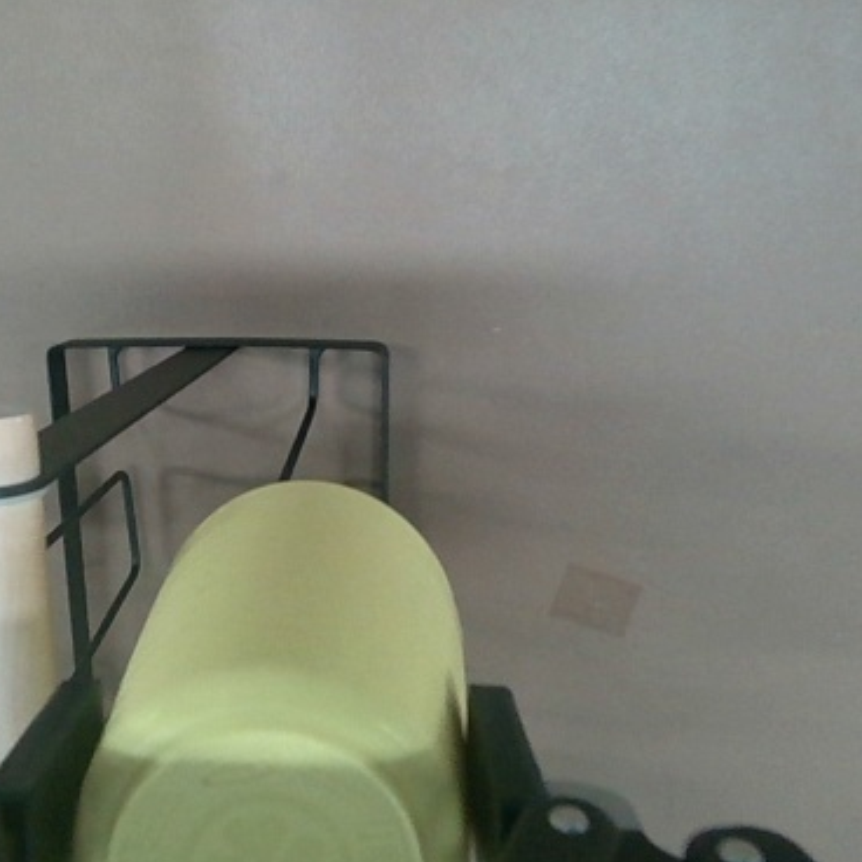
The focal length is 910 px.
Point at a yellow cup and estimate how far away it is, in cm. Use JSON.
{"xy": [275, 802], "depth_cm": 12.9}
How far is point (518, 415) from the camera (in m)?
0.340
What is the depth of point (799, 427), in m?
0.328
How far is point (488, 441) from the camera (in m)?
0.344
